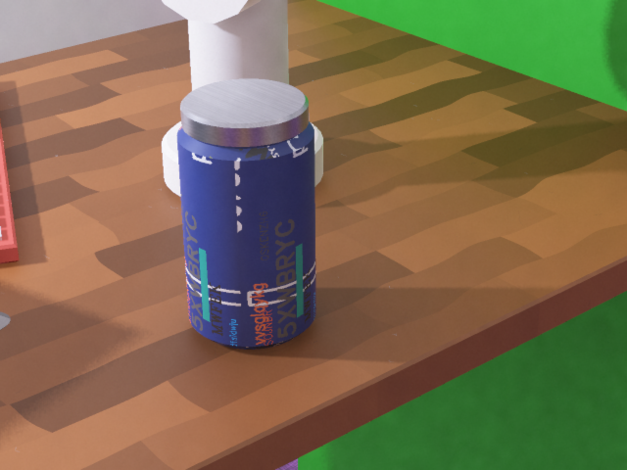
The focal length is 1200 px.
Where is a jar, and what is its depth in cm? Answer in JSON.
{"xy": [248, 211], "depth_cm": 67.5}
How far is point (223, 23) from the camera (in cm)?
84.6
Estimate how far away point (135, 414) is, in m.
0.67
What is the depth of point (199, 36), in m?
0.86
